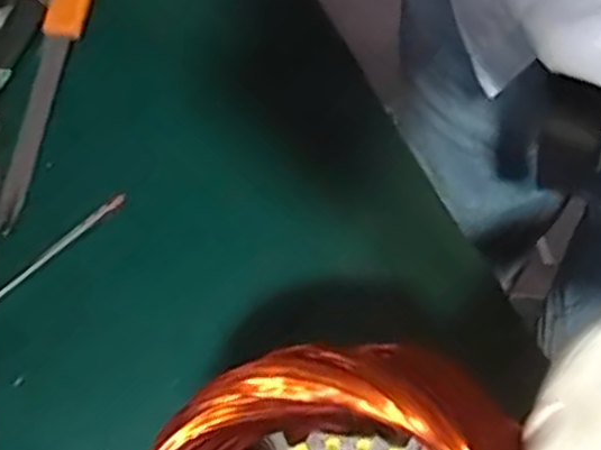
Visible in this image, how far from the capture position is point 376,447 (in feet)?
0.982

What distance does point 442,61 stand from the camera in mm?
594

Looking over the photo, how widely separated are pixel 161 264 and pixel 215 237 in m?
0.038

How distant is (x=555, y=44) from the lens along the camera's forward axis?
1.021ft

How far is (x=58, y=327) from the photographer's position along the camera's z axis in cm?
49.5

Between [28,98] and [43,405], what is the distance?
8.60 inches

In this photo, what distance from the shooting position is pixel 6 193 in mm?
534

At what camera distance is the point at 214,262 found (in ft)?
1.713

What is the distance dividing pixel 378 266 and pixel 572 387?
263 mm

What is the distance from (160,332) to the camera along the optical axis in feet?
1.637

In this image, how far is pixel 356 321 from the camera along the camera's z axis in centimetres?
49.5

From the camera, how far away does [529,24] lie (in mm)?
315

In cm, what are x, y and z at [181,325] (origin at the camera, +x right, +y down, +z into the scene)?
(-7.2, 6.2, 50.1)

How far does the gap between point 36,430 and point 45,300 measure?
8.2cm

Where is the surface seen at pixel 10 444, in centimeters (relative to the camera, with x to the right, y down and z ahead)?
(-15.9, 12.2, 45.2)

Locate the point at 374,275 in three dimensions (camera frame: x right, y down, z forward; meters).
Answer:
(0.046, 0.032, 0.507)

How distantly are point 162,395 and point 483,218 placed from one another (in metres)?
0.358
